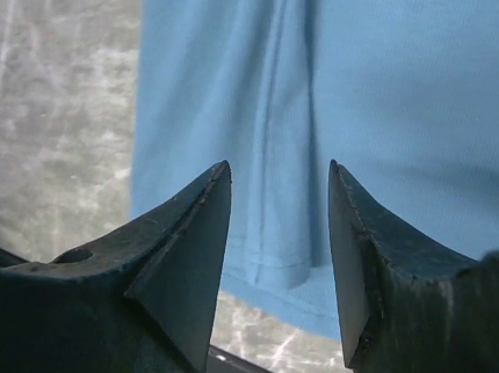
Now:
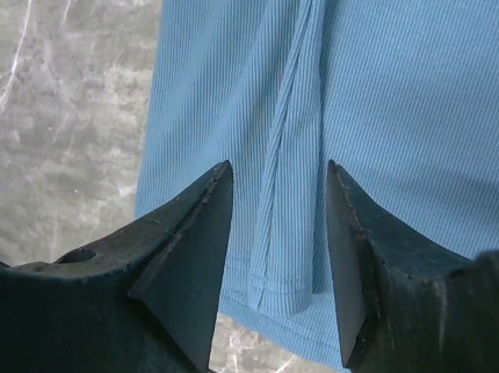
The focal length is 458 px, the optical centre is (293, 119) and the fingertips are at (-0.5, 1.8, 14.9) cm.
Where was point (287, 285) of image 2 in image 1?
[283, 259]
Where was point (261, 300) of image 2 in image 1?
[259, 275]
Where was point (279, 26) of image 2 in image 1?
out of view
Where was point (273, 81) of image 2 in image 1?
[258, 54]
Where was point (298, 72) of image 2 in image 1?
[283, 42]
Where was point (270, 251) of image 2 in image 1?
[265, 226]
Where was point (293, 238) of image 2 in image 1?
[286, 212]
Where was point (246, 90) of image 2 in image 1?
[233, 65]
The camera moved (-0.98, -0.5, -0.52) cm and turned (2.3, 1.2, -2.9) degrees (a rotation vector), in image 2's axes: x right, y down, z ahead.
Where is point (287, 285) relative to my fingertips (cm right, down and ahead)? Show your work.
Same point in image 1: (283, 259)
Lens distortion: small
Corrected for the turn = (283, 259) rotated by (-2.3, -1.2, 2.9) degrees = (266, 279)
Parallax in x = 266 − 287 = -21 px
Pixels from centre = 266 − 293 = -27 px
Depth = (focal length × move right − pixels from centre × move ahead) ÷ parallax = (458 × (-0.98) − (-27) × (-0.52)) ÷ (-21) = (-448.84 − 14.04) ÷ (-21) = -462.88 ÷ (-21) = 22.0 cm
Right of the camera = (x − centre x) × depth ÷ focal length = (287 − 293) × 22.0 ÷ 458 = -0.3 cm
Down from the camera = (y − centre y) × depth ÷ focal length = (285 − 119) × 22.0 ÷ 458 = 8.0 cm
From the fingertips = (right, down, depth) − fingertips = (-0.3, 8.0, 22.0) − (-0.5, 1.8, 14.9) = (0.2, 6.2, 7.1) cm
If I closed now, would that point be between the fingertips? no
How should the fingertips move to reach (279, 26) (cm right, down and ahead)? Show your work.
Same point in image 1: out of view, so can't triangulate
Estimated depth ≈ 21.4 cm
Right of the camera = (x − centre x) × depth ÷ focal length = (279 − 293) × 21.4 ÷ 458 = -0.7 cm
Down from the camera = (y − centre y) × depth ÷ focal length = (26 − 119) × 21.4 ÷ 458 = -4.3 cm
From the fingertips = (right, down, depth) − fingertips = (-0.7, -4.3, 21.4) − (-0.5, 1.8, 14.9) = (-0.2, -6.1, 6.5) cm
If I closed now, would that point be between the fingertips? no
